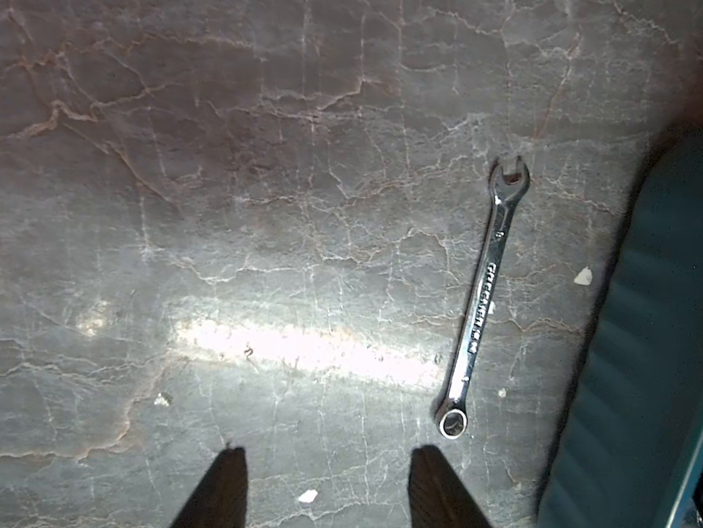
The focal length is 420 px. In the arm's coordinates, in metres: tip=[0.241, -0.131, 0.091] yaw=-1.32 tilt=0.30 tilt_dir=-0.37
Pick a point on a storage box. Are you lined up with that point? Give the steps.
Storage box: at (673, 312)
Spot straight below the gripper: (294, 313)
Error right in the picture ~ 0.137 m
Error up in the picture ~ 0.007 m
Picture right, in the arm's axes = (cos(yaw), sin(yaw)) = (cos(-1.32), sin(-1.32)) = (0.248, -0.969)
Picture up, in the arm's axes = (-sin(yaw), cos(yaw)) = (0.969, 0.248)
Move = error right * picture right + error up * picture up = 0.137 * (0.248, -0.969) + 0.007 * (0.969, 0.248) = (0.041, -0.131) m
Goal = tip + move = (0.241, -0.131) + (0.041, -0.131) = (0.282, -0.262) m
Length of the move = sqrt(0.041**2 + (-0.131)**2) = 0.137 m
Lined up (within 0.02 m)? 0.137 >= 0.02, so no
